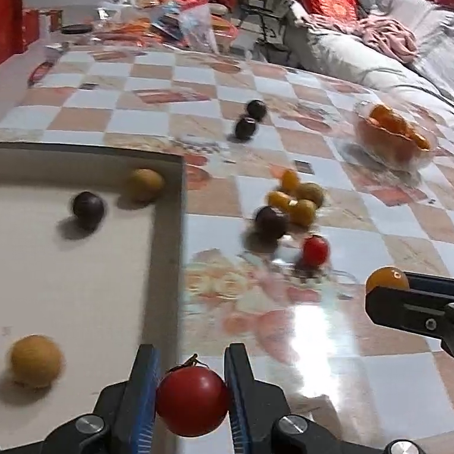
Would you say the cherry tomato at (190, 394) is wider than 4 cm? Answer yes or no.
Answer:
no
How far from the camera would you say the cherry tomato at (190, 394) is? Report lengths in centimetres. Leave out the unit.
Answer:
10.4
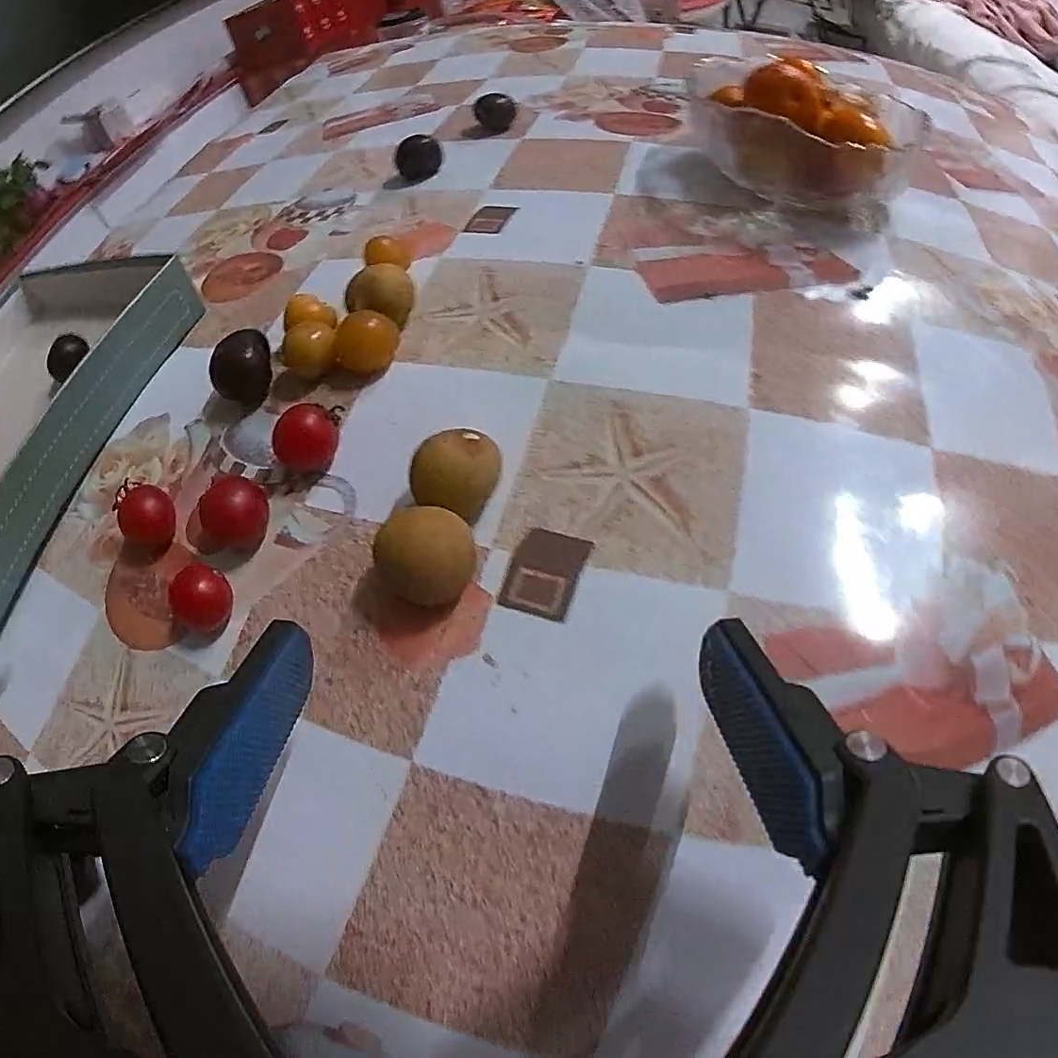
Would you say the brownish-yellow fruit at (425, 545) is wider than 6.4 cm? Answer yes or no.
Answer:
no
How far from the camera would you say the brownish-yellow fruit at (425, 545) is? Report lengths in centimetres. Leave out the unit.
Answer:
14.0
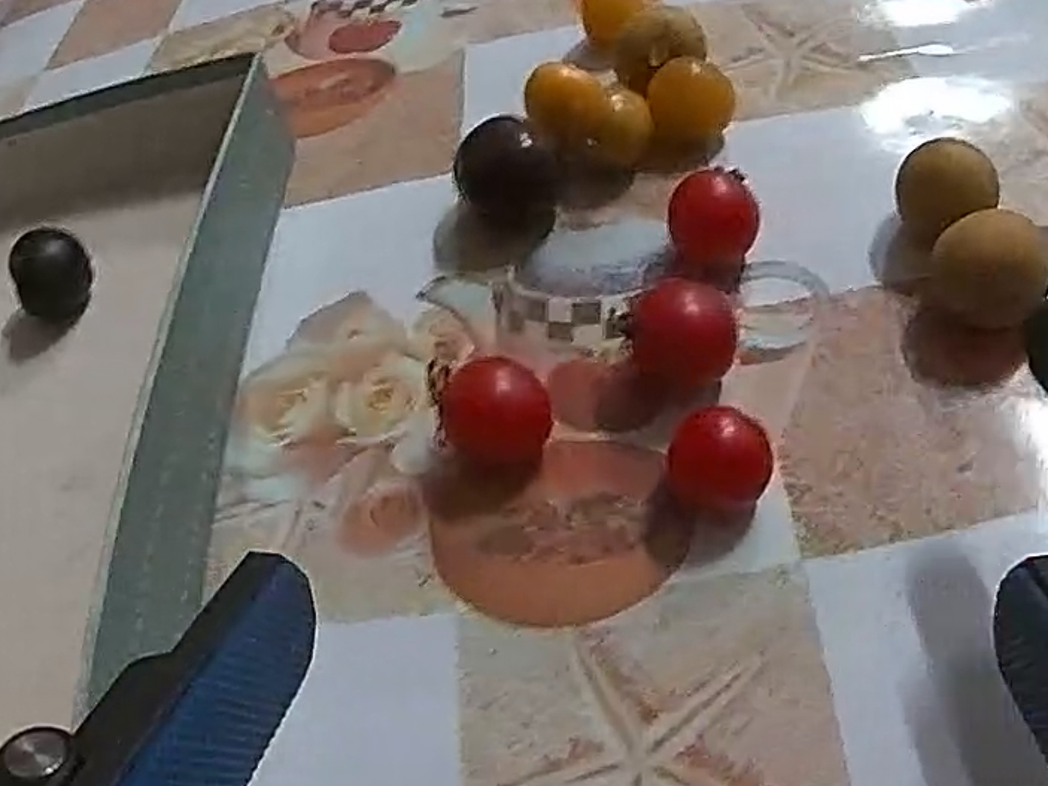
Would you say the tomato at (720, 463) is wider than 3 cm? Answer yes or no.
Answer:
no
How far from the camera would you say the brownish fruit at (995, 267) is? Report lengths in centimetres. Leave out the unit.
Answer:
18.1
